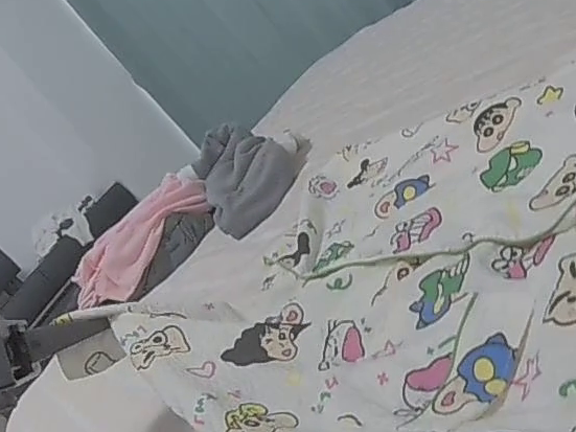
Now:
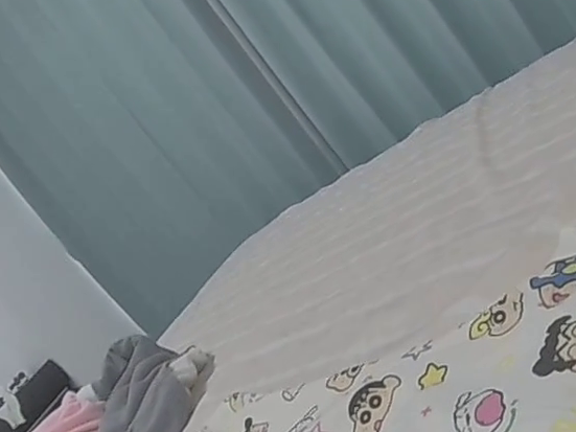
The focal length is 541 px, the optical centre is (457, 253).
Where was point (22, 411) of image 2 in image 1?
[91, 228]
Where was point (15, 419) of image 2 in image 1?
[83, 236]
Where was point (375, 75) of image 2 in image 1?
out of view
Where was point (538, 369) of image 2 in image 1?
out of view
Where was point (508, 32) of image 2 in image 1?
out of view
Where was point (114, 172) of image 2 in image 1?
out of view
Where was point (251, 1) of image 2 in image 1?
out of view
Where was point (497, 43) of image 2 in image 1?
out of view
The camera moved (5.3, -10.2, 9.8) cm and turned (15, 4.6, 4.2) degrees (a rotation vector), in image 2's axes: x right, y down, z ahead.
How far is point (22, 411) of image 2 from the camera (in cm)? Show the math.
Same point in image 1: (91, 228)
Lens distortion: too large to triangulate
Estimated depth ≈ 197.1 cm
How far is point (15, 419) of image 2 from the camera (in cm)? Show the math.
Same point in image 1: (83, 236)
Lens distortion: too large to triangulate
Estimated depth ≈ 193.0 cm
